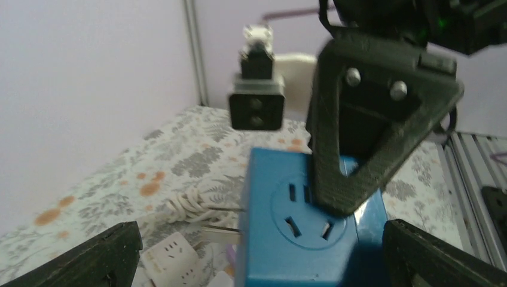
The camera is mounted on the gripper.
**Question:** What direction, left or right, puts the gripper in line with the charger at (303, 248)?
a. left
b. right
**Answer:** b.

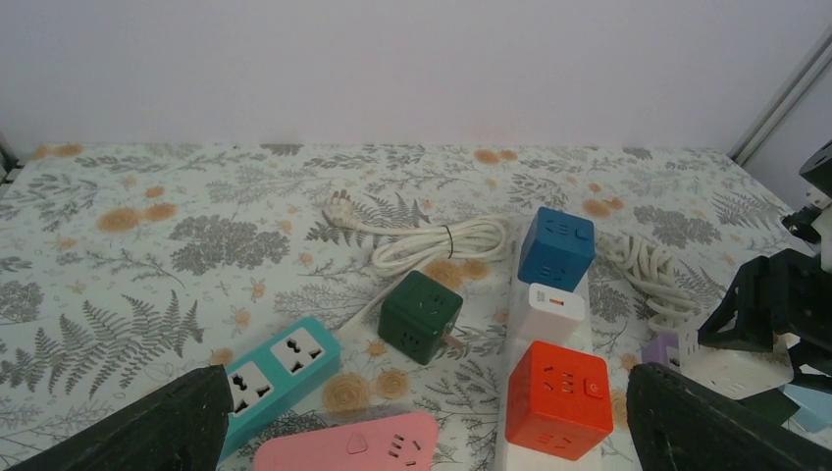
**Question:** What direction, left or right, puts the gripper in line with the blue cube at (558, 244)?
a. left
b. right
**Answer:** b.

